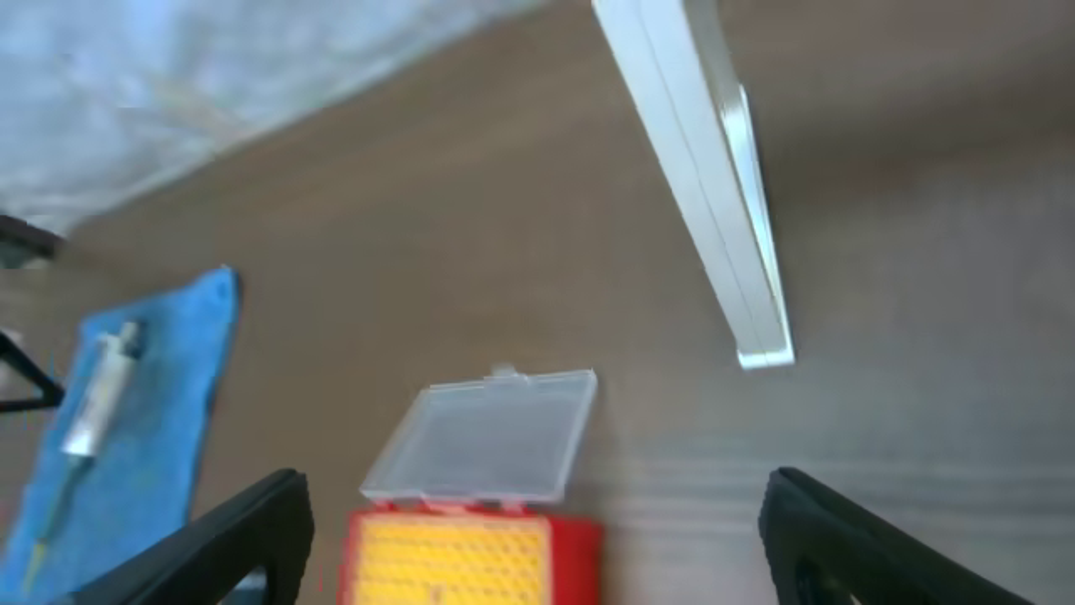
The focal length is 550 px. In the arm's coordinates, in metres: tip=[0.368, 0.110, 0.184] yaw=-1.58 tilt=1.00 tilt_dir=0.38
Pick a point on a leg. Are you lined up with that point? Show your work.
Leg: at (697, 187)
Where the gripper would land if lowered vertically: (747, 518)
Offset right in the image ≈ 0.019 m, after correcting for the viewing angle (in raw pixels, the point is left of the landing spot)
Offset up in the image ≈ 0.100 m
Image right, in the arm's axes = (cos(yaw), sin(yaw)) = (cos(-1.58), sin(-1.58)) = (-0.009, -1.000)
Image up, in the arm's axes = (-sin(yaw), cos(yaw)) = (1.000, -0.009)
Move = offset right * image right + offset up * image up = 0.019 * (-0.009, -1.000) + 0.100 * (1.000, -0.009) = (0.100, -0.020) m
Goal = tip + move = (0.368, 0.110) + (0.100, -0.020) = (0.468, 0.090) m
Length of the move = sqrt(0.100^2 + (-0.020)^2) = 0.102 m
Lined up (within 0.02 m)? 0.102 >= 0.02, so no
